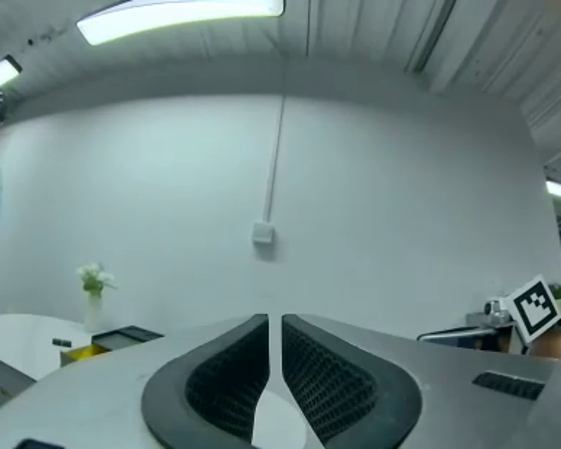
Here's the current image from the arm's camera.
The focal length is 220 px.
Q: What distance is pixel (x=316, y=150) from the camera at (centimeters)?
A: 109 cm
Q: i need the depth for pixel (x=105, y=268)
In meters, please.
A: 0.96 m
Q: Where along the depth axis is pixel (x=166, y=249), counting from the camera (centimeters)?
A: 98 cm
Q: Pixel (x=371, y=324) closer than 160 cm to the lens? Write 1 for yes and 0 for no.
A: 1
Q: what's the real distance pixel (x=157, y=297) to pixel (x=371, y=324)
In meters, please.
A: 0.96 m
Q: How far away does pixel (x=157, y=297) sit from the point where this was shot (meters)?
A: 0.92 m
